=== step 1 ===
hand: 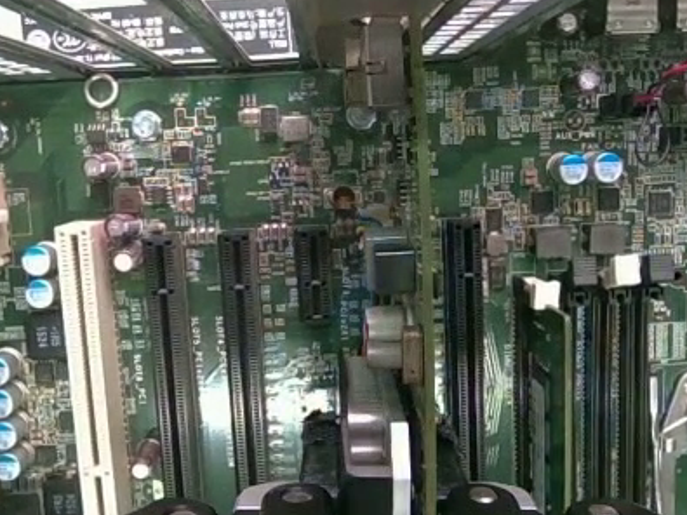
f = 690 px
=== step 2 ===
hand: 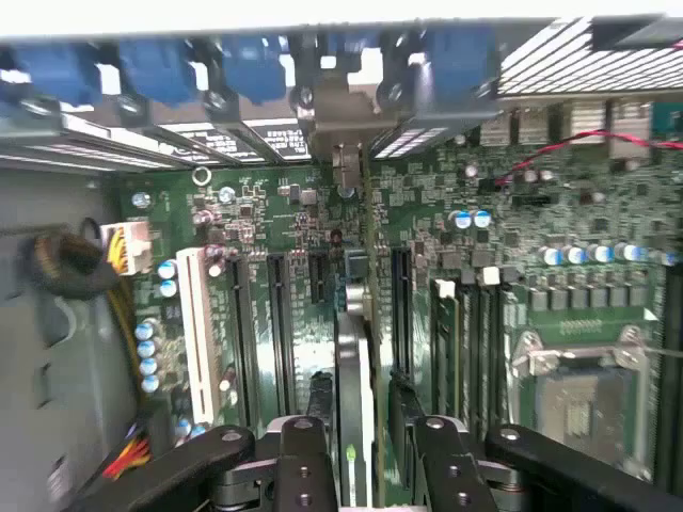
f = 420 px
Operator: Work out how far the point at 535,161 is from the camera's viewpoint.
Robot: Approx. 20.5 centimetres.
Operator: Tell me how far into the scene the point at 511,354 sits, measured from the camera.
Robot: Approx. 22.1 centimetres.
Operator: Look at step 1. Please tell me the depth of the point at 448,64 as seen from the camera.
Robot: Approx. 18.5 centimetres.
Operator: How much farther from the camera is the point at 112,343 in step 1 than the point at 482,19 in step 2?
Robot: 13.1 centimetres.
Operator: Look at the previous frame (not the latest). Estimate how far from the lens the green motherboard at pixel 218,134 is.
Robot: Approx. 18.5 centimetres.
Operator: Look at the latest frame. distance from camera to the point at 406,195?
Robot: Approx. 20.9 centimetres.
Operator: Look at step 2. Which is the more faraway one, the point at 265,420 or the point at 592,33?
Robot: The point at 265,420.
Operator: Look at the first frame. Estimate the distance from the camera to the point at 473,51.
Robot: Approx. 16.9 centimetres.
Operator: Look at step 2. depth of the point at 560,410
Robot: Approx. 22.5 centimetres.
